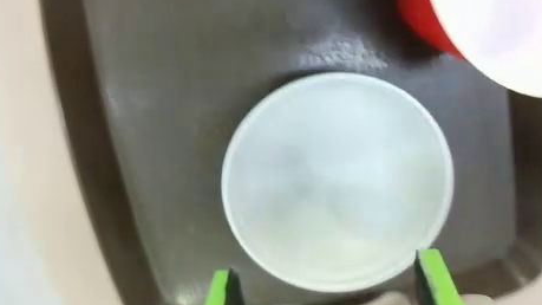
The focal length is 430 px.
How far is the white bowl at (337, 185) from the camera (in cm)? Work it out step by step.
Real size ≈ 14.1 cm
Edge pixels: (222, 182), (452, 182)
Apparent size = 452 - 222 = 230 px
Distance from the camera = focal length × real size / apparent size = 430 × 14.1 / 230 = 26.4 cm
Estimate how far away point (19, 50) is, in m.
0.228
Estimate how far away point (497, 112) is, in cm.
25.9
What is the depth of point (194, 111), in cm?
24.5
